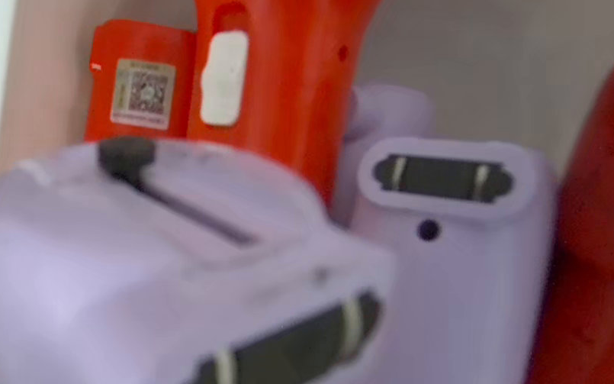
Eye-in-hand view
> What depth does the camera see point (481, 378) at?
108 mm
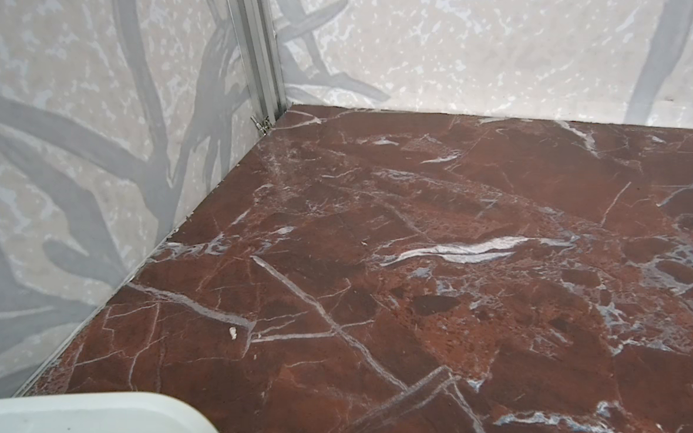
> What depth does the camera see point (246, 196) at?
338 mm
